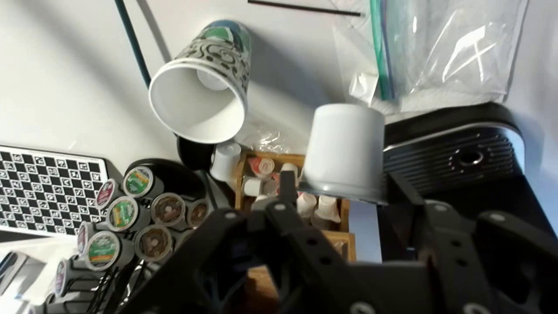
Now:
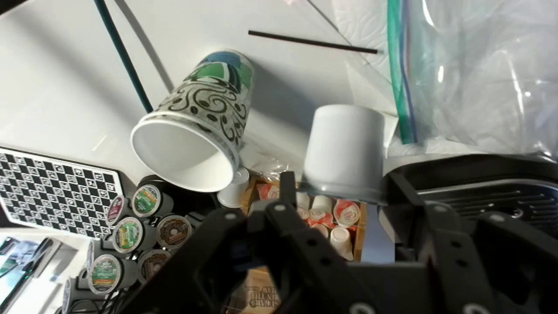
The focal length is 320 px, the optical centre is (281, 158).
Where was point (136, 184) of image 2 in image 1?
[122, 172]
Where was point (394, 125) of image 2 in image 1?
[375, 84]
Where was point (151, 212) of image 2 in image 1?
[144, 192]
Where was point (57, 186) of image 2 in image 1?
[36, 180]
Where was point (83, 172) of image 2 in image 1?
[67, 162]
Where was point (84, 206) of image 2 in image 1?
[65, 201]
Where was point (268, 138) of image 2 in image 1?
[260, 108]
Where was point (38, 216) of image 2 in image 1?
[11, 217]
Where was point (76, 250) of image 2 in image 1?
[43, 263]
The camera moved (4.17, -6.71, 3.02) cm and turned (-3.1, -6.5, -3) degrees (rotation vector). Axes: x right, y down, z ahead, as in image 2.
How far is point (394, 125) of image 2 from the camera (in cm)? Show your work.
Same point in image 1: (375, 84)
Lens distortion: small
Corrected for the turn = (375, 84) rotated by (3.1, 6.5, 3) degrees = (422, 68)
Parallax in y = 68 - 125 = -57 px
Pixels from centre = 68 - 158 = -90 px
Depth = (focal length * move down - pixels from centre * move ahead) / parallax = (320 * (-6.71) - (-90) * 3.02) / (-57) = (-2147.2 - (-271.8)) / (-57) = -1875.4 / (-57) = 32.9 cm
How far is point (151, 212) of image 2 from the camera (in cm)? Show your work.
Same point in image 1: (144, 192)
Lens distortion: small
Corrected for the turn = (144, 192) rotated by (3.1, 6.5, 3) degrees = (184, 168)
Parallax in y = 168 - 212 = -44 px
Pixels from centre = 168 - 158 = 10 px
Depth = (focal length * move down - pixels from centre * move ahead) / parallax = (320 * (-6.71) - 10 * 3.02) / (-44) = (-2147.2 - 30.2) / (-44) = -2177.4 / (-44) = 49.5 cm
